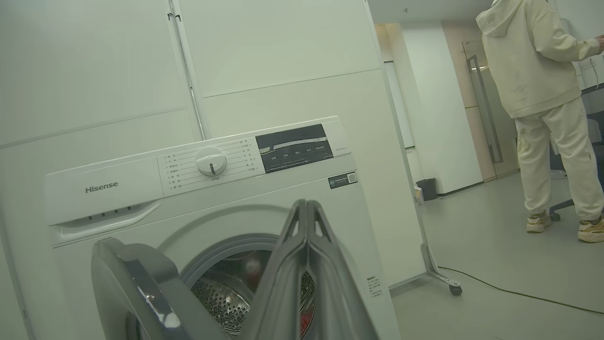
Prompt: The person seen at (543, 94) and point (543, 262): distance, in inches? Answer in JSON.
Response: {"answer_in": 29.9}

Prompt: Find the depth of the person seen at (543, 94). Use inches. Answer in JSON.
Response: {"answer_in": 39.5}

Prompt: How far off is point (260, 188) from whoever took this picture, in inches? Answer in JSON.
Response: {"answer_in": 14.0}

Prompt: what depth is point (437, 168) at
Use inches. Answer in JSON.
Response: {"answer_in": 85.1}

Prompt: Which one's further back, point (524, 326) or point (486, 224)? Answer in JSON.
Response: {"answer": "point (486, 224)"}

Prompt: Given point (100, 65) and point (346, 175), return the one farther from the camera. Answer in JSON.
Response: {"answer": "point (100, 65)"}

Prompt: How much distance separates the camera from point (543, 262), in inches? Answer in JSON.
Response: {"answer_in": 37.8}

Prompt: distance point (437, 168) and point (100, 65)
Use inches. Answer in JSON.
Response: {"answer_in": 96.2}

